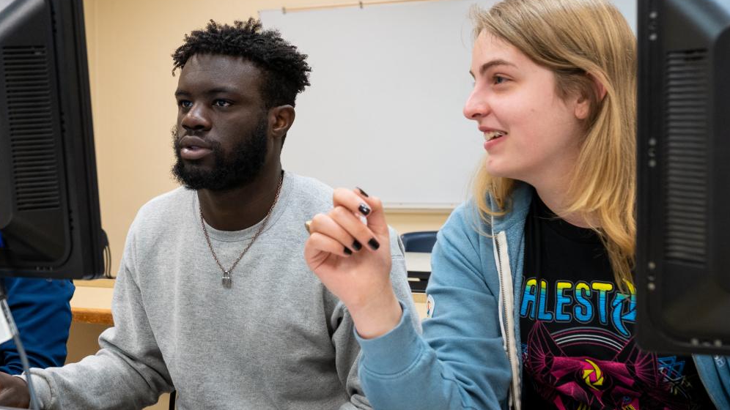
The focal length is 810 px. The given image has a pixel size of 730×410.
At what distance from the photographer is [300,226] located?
59.9 inches

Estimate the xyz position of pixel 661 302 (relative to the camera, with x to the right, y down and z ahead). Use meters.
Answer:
(0.27, 0.09, 0.73)

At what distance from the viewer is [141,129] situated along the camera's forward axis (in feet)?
16.1

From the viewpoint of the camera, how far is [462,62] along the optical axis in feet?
13.7

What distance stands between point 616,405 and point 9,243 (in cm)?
83

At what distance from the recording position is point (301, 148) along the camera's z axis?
178 inches

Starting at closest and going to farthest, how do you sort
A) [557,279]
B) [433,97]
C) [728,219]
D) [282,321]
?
[728,219]
[557,279]
[282,321]
[433,97]

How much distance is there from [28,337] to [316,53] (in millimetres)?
3051

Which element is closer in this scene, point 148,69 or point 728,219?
point 728,219

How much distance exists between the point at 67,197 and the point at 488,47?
2.16ft

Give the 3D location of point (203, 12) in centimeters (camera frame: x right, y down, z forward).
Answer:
(-95, -113, 475)

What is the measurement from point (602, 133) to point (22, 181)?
31.8 inches

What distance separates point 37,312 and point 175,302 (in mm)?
362

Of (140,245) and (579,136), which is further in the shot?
(140,245)

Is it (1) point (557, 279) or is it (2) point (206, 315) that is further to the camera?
(2) point (206, 315)

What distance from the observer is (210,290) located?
4.89 ft

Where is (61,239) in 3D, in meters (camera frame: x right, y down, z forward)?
(-0.32, 0.04, 0.86)

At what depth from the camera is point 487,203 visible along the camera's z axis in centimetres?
129

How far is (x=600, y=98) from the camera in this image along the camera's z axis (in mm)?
1224

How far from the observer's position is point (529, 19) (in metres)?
1.19

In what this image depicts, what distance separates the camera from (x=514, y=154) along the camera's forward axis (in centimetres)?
120

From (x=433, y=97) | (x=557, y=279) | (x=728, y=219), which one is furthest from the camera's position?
(x=433, y=97)

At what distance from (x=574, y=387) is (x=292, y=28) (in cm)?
367
